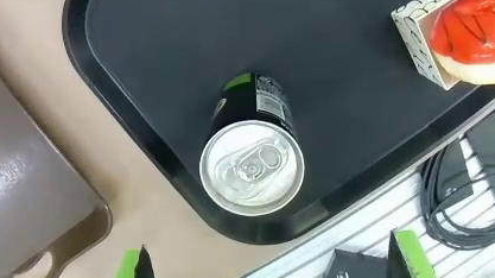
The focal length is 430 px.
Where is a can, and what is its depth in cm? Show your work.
Location: (251, 162)
Endpoints: (210, 132), (302, 160)
Span in the image = sqrt((302 - 210)^2 + (160 - 132)^2) = 96 px
Physical span: about 4.9 cm
Depth = focal length * physical span / span in the image = 430 * 4.9 / 96 = 21.9 cm
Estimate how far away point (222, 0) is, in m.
0.296
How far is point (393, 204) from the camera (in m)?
0.525
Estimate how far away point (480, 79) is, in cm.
23.2
